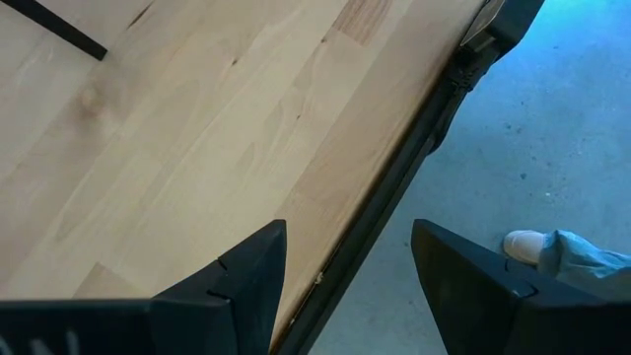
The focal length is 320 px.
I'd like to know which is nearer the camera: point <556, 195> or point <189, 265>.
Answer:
Point <189, 265>.
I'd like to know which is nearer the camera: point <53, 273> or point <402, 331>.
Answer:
Point <53, 273>.
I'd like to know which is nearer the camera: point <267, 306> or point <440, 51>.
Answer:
Point <267, 306>.
